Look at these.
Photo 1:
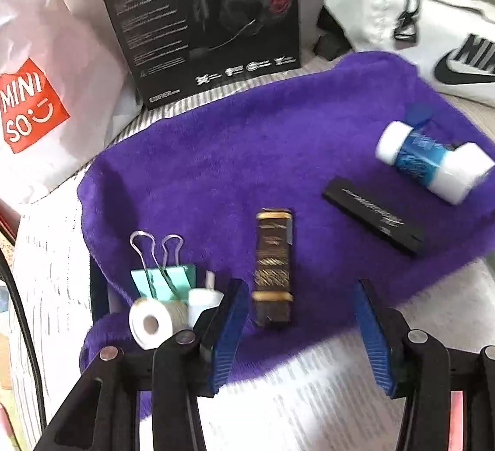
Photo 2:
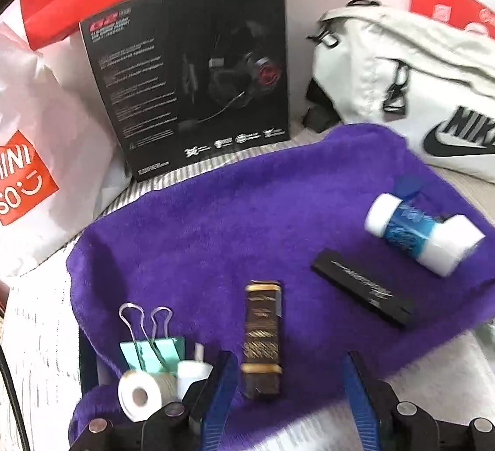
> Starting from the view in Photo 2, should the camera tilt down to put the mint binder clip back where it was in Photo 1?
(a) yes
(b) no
a
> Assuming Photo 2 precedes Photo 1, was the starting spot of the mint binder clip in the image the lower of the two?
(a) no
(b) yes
b
